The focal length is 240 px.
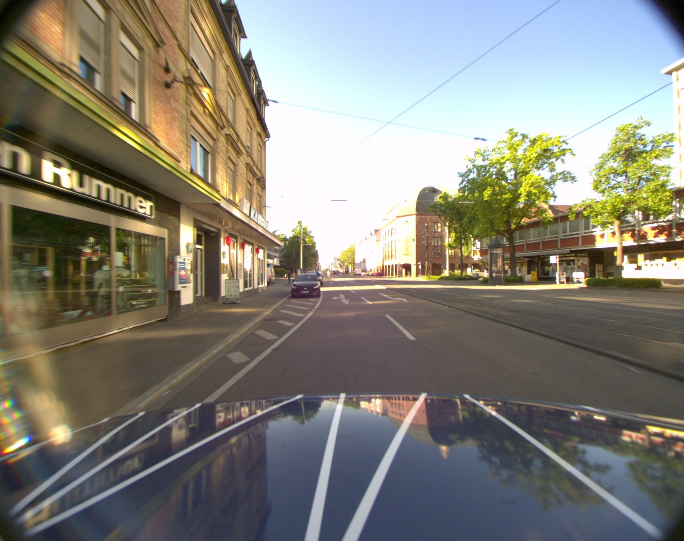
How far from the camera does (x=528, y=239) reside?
32.8m

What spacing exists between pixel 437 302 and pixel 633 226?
2898cm

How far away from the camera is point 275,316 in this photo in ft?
30.3

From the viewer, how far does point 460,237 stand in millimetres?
38909

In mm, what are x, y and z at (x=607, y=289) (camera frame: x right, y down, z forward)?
(20568, 1257, 18711)

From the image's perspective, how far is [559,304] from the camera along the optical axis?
33.8 ft

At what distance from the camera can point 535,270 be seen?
113 feet

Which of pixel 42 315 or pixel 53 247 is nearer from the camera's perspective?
pixel 42 315

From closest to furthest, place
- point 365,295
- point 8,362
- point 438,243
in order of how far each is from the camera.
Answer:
point 8,362 < point 365,295 < point 438,243

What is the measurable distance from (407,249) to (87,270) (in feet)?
201

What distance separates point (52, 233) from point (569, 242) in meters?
39.6

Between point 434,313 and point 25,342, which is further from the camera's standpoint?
point 434,313

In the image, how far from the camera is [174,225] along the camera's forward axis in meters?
7.35

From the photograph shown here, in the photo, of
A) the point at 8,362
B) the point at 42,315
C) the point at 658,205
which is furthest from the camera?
the point at 658,205

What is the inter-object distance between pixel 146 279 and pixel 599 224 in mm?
37164

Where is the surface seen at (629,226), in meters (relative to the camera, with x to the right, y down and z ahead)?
(29.13, -4.73, 24.43)

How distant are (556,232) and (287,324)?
35.7 metres

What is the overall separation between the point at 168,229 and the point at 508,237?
1362 inches

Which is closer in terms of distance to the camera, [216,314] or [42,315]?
[42,315]

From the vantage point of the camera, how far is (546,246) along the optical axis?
30.4 m

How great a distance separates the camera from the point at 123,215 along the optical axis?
5226 millimetres

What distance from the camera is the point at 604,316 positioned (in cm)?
771

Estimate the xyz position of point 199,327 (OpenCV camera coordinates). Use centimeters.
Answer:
(-424, 160, 705)
